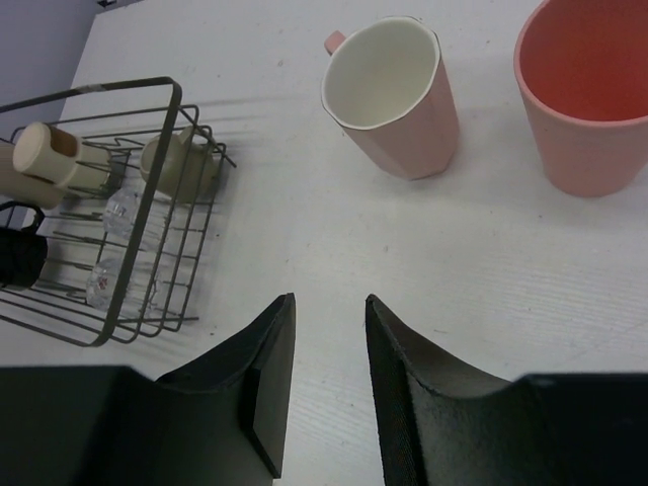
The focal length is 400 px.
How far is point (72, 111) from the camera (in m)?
0.667
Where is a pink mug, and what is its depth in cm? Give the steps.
Pixel: (386, 85)
Edges: (369, 28), (407, 179)
Size in pixels = √((407 - 369)² + (179 - 28)²) = 156 px
Real size ≈ 11.6 cm
Distance = focal length × real size / size in pixels = 400 × 11.6 / 156 = 29.7 cm
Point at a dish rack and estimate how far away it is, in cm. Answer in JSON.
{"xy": [53, 309], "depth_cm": 55.2}
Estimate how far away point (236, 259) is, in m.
0.419
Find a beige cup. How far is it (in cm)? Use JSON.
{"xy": [21, 187], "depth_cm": 52.3}
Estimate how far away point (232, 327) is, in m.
0.400
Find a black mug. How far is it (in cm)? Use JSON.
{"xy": [23, 248], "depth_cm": 51.9}
